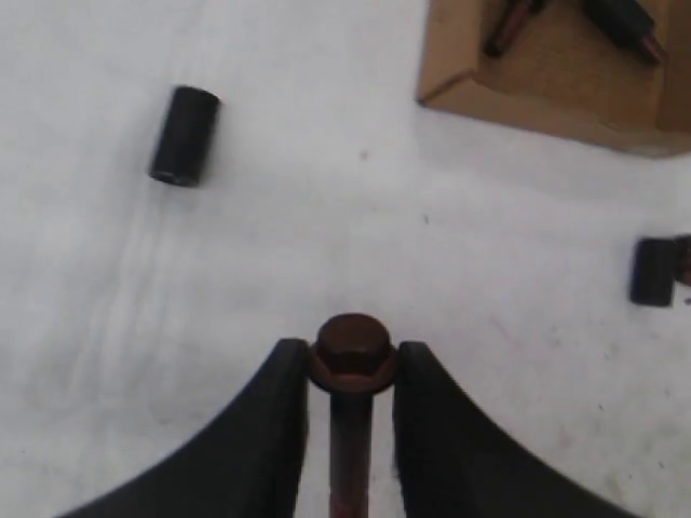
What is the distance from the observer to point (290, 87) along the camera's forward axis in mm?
218

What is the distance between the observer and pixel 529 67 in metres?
0.257

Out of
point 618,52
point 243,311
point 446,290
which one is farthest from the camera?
point 618,52

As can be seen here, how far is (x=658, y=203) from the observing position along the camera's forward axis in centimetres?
28.2

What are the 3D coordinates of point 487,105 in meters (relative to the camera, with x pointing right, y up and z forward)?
(0.059, 0.055, 0.224)

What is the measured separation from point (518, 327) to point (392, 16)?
0.499ft

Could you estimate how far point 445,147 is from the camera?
0.240 metres

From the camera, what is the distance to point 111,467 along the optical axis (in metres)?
0.187

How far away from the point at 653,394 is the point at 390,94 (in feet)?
0.667

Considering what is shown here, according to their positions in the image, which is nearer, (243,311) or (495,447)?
(495,447)

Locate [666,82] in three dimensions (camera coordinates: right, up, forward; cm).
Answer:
(17.0, 8.1, 28.5)

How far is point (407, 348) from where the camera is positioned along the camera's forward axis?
0.110 m

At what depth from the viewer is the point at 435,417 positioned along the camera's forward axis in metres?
0.084

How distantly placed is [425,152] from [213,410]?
13.8 centimetres

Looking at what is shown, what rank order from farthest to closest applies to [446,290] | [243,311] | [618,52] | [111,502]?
1. [618,52]
2. [446,290]
3. [243,311]
4. [111,502]

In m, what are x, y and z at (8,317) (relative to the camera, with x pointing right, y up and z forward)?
(-0.113, -0.027, 0.179)

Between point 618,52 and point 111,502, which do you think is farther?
point 618,52

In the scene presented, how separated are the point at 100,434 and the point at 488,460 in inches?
6.28

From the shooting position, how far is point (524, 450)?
7.6 cm

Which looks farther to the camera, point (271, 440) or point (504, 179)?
point (504, 179)

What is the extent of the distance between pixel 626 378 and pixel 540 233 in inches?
3.47

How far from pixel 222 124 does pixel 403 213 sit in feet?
0.274

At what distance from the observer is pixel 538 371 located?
9.90 inches
